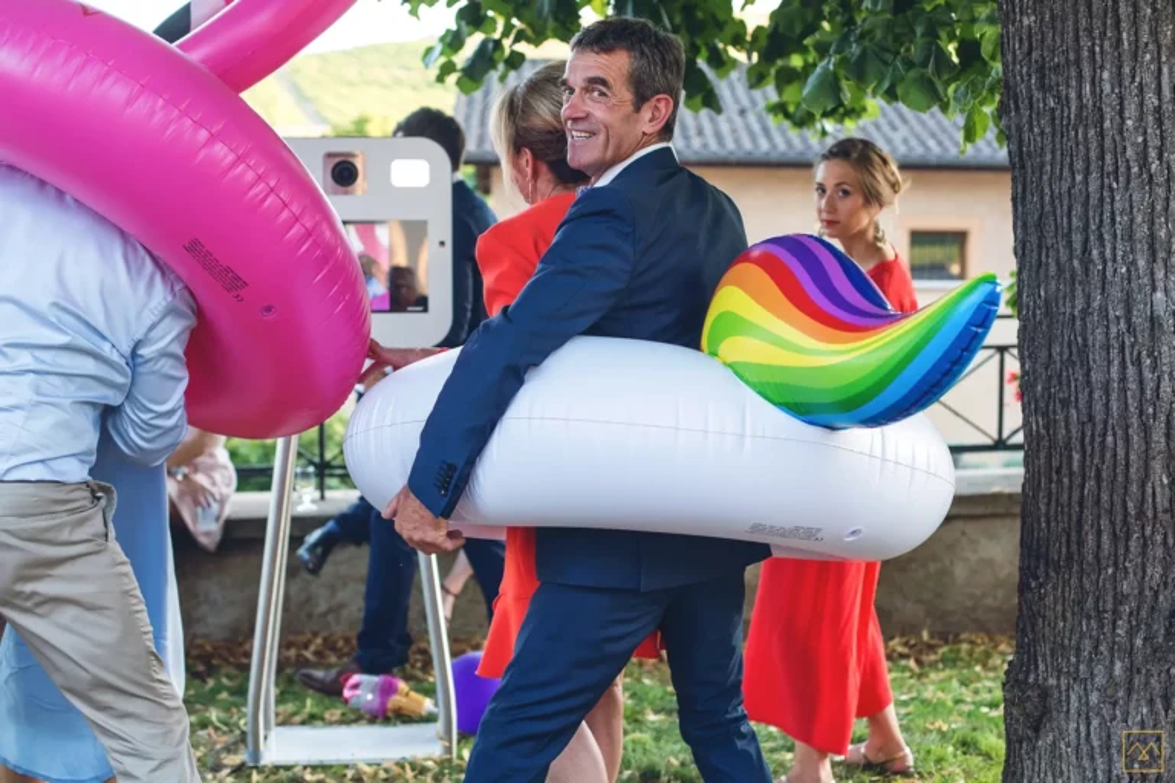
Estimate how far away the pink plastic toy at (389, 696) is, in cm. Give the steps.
Edge pixels: (341, 696), (433, 700)
Physical span ≈ 28.0 cm
Span in the image = √((433 − 341)² + (700 − 696)²) = 92 px
Focal length ≈ 1390 px
Distance = focal length × physical span / span in the image = 1390 × 28.0 / 92 = 423.0 cm
